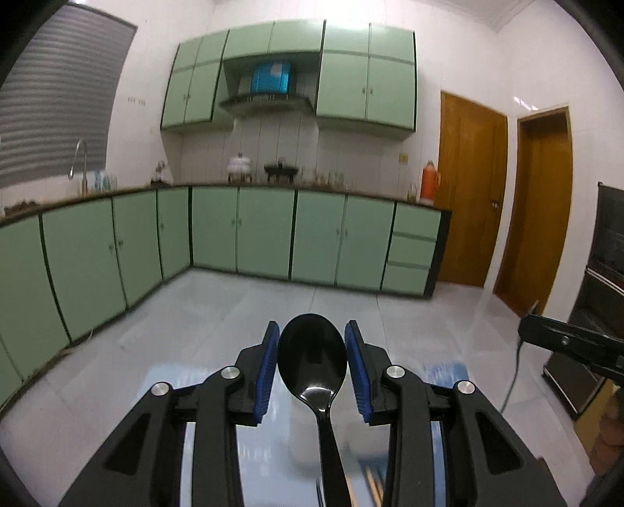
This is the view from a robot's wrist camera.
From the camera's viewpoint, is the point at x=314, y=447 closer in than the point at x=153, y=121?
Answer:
yes
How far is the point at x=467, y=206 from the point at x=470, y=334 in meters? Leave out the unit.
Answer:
1.36
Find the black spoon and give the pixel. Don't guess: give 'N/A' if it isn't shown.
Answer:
x=312, y=355
